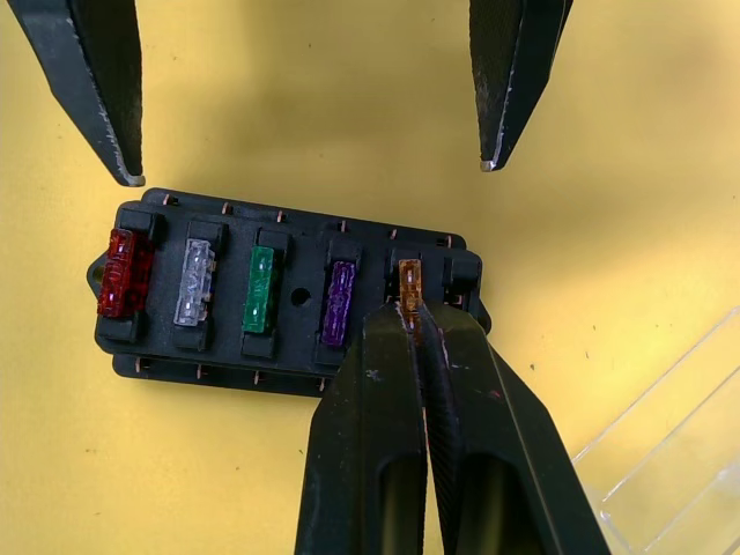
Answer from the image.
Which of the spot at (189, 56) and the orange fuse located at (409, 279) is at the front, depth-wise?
The orange fuse located at (409, 279).

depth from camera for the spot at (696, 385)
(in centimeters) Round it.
16 centimeters.

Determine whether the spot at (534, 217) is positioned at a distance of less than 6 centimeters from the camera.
Nope.

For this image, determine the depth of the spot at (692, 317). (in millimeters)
166 millimeters.

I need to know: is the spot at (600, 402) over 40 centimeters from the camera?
Nope.

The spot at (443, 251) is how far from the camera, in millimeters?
126 millimeters.

